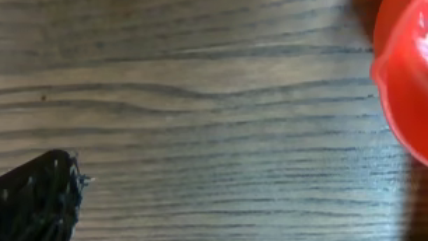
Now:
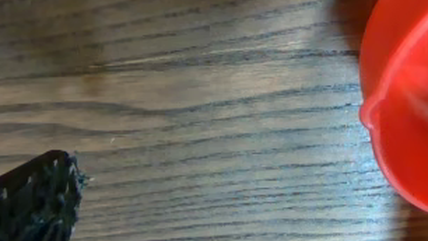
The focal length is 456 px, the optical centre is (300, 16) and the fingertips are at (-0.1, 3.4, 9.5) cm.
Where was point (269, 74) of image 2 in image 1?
[304, 66]
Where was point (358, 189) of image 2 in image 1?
[376, 173]
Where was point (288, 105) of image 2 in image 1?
[319, 94]
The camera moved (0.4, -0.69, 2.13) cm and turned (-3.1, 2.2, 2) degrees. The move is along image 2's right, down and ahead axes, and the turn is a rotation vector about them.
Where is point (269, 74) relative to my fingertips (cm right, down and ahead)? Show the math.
Same point in image 1: (304, 66)
Lens distortion: small
With the camera's turn undone = (304, 66) rotated by (3.1, -2.2, -2) degrees = (288, 41)
Disparity in y = 41 - 74 = -33 px
Pixels from centre = 41 - 16 = 25 px
Depth = (focal length * move down - pixels from centre * move ahead) / disparity = (456 * (-0.69) - 25 * 2.13) / (-33) = (-314.64 - 53.25) / (-33) = -367.89 / (-33) = 11.1 cm
Right of the camera = (x - centre x) * depth / focal length = (269 - 300) * 11.1 / 456 = -0.8 cm
Down from the camera = (y - centre y) * depth / focal length = (74 - 16) * 11.1 / 456 = 1.4 cm
From the fingertips = (right, down, depth) - fingertips = (-0.8, 1.4, 11.1) - (-0.1, 3.4, 9.5) = (-0.7, -2.0, 1.6) cm
Between the fingers? no
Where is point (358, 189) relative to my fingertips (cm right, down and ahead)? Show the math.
Same point in image 1: (376, 173)
Lens distortion: small
With the camera's turn undone = (376, 173) rotated by (3.1, -2.2, -2) degrees = (362, 143)
Disparity in y = 143 - 189 = -46 px
Pixels from centre = 143 - 16 = 127 px
Depth = (focal length * move down - pixels from centre * move ahead) / disparity = (456 * (-0.69) - 127 * 2.13) / (-46) = (-314.64 - 270.51) / (-46) = -585.15 / (-46) = 12.7 cm
Right of the camera = (x - centre x) * depth / focal length = (358 - 300) * 12.7 / 456 = 1.6 cm
Down from the camera = (y - centre y) * depth / focal length = (189 - 16) * 12.7 / 456 = 4.8 cm
From the fingertips = (right, down, depth) - fingertips = (1.6, 4.8, 12.7) - (-0.1, 3.4, 9.5) = (1.7, 1.4, 3.2) cm
Between the fingers? no
